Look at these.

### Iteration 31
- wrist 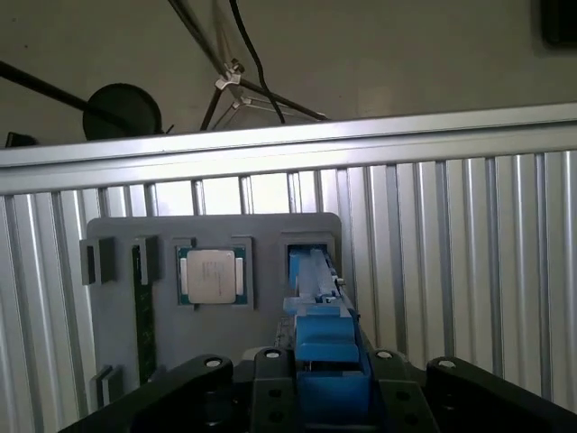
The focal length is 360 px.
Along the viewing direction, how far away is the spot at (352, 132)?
about 28.5cm

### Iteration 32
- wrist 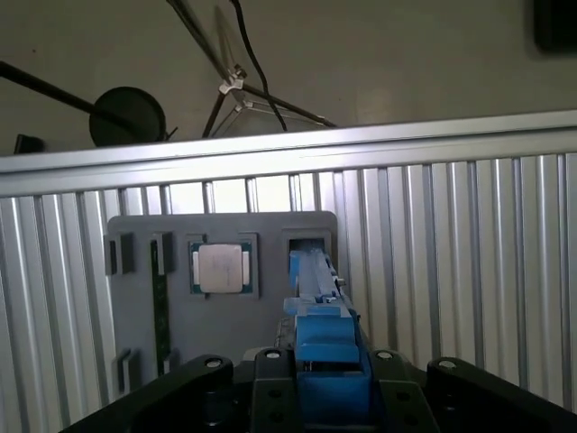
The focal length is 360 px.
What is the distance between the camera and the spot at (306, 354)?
about 11.4cm
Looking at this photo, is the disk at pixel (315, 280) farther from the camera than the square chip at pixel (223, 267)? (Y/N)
N
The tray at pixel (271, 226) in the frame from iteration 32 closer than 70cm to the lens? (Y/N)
Y
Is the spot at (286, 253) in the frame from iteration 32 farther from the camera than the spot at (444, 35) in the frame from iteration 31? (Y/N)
N
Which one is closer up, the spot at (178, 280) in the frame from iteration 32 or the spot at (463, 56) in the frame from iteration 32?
the spot at (178, 280) in the frame from iteration 32
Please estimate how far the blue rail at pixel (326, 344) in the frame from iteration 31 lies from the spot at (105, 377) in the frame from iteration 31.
about 23.5cm
